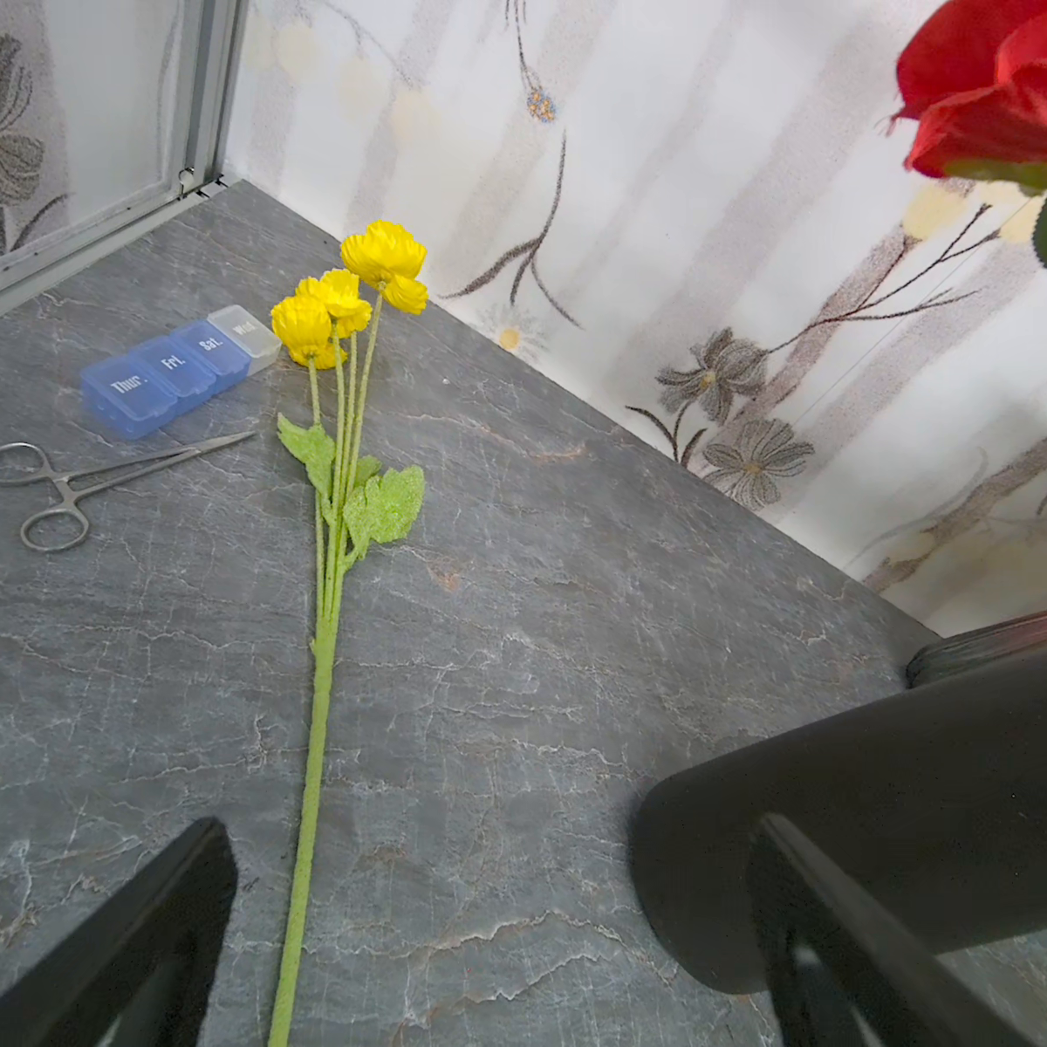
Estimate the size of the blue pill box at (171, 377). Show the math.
Real size ≈ 11.4 cm
Opposite edges: (90, 412), (271, 334)
Size in the image = √((271 - 90)² + (412 - 334)²) = 197 px
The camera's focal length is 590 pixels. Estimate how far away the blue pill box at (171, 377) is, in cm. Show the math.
Depth = focal length × real size / size in the image = 590 × 11.4 / 197 = 34.1 cm
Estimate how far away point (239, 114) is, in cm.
50.3
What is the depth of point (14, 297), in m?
0.324
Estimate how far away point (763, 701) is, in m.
0.437
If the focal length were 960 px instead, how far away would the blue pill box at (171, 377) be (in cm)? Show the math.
Depth = focal length × real size / size in the image = 960 × 11.4 / 197 = 55.6 cm
